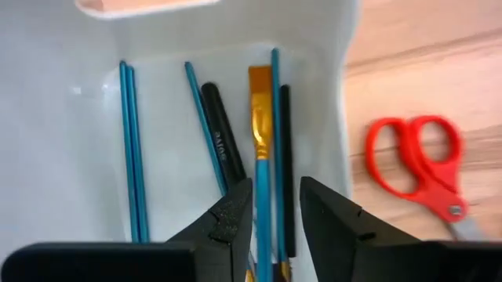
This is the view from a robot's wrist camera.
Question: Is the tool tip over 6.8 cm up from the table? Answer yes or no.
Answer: No.

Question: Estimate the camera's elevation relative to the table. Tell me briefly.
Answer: The lens's height over the table is 15.8 cm.

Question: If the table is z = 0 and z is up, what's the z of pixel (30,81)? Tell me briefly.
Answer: Relative to the table, the height of pixel (30,81) is 2.1 cm.

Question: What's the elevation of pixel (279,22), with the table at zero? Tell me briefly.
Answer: Measured up from the table, pixel (279,22) is at 0.0 cm.

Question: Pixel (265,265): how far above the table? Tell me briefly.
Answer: Relative to the table, the height of pixel (265,265) is 2.4 cm.

